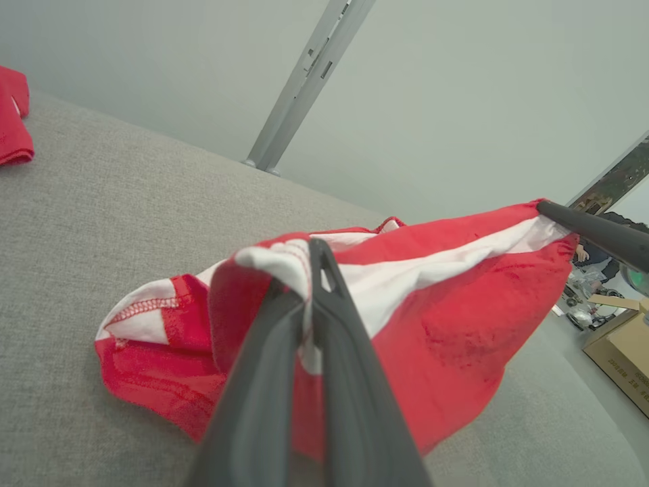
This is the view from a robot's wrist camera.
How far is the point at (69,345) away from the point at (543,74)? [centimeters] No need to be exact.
About 104 cm, straight-line.
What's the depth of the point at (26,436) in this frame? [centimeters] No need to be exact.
12 cm.
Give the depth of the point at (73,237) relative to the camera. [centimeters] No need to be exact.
I'd say 19 cm.
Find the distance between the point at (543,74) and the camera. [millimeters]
Approximately 813 mm.
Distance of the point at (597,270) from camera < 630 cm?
Yes.
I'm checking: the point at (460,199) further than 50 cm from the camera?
Yes.
